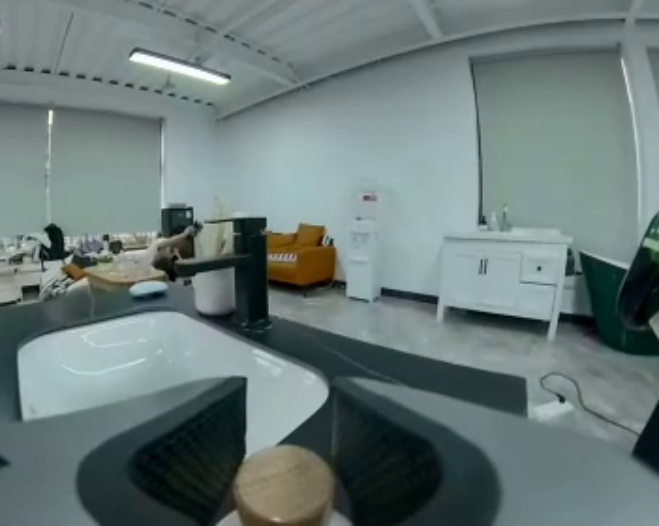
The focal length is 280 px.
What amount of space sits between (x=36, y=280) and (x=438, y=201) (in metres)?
4.447

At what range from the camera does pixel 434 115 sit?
244.3 centimetres

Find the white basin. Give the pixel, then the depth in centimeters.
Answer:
(147, 363), 37.4 centimeters

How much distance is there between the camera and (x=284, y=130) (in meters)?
3.349

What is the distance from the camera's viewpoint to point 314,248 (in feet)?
9.720

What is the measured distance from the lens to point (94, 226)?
2.945 meters

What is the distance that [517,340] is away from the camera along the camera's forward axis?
1.838m

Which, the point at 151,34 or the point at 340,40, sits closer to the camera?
the point at 151,34

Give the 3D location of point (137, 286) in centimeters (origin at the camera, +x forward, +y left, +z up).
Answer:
(53.0, 41.5, -5.9)

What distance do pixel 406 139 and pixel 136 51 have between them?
2652mm

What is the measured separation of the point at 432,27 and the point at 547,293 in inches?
90.57

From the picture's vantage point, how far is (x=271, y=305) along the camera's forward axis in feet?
8.468

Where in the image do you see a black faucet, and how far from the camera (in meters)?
(245, 269), 0.413 meters

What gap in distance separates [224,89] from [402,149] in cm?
260.6

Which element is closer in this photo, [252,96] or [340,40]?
[340,40]

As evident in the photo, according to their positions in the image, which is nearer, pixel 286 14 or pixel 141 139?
pixel 286 14

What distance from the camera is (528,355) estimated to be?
163.1 cm

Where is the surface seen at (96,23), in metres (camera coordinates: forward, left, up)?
(1.417, 1.978, 2.074)

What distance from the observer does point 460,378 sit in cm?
28.9
